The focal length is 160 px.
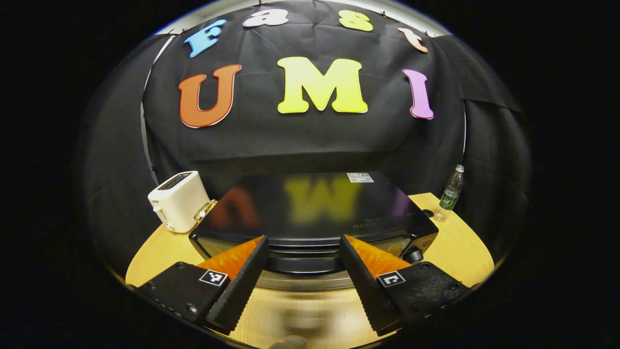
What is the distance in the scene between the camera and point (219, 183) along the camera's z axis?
0.539 meters

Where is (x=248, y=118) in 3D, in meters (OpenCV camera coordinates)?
(-0.201, -0.224, 0.458)

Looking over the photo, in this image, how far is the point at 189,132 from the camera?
446 millimetres

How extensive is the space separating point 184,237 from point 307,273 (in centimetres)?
41.8

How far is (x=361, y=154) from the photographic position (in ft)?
1.737

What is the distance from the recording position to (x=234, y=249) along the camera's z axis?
105 mm

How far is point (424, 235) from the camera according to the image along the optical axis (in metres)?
0.126

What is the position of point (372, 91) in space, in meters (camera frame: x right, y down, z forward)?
(0.233, -0.356, 0.448)

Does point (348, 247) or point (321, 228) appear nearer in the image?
point (348, 247)

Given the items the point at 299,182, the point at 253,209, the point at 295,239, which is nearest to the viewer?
the point at 295,239

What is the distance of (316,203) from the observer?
0.200 m

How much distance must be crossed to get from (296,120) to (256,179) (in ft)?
0.972

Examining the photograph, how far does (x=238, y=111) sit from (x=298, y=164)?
301mm

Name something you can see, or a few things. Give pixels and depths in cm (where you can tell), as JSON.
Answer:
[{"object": "white toaster", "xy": [178, 199], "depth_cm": 30.6}, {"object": "black electric oven", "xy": [315, 213], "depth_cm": 18.0}, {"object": "water bottle", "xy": [450, 193]}]

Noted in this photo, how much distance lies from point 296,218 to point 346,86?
1.684ft

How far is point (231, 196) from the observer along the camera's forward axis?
0.726ft

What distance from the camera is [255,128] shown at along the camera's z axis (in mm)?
473

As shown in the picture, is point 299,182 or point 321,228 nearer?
point 321,228
